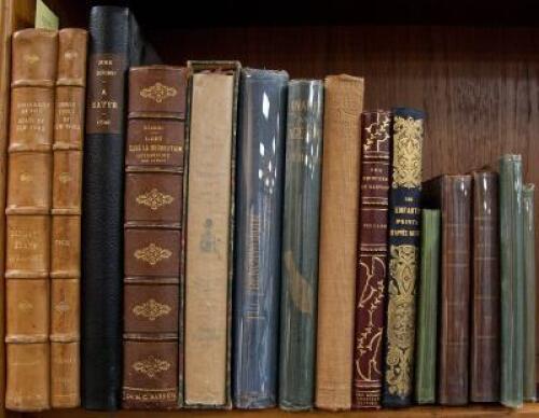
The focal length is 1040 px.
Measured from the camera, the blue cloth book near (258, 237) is 71.6 centimeters away.
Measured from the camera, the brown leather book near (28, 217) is 70.5 centimeters away.
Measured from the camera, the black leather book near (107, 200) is 71.2 centimeters away.
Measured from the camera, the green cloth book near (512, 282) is 71.9 centimeters away.
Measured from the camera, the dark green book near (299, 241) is 71.7 centimeters away.
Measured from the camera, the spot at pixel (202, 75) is 72.0 centimeters away.
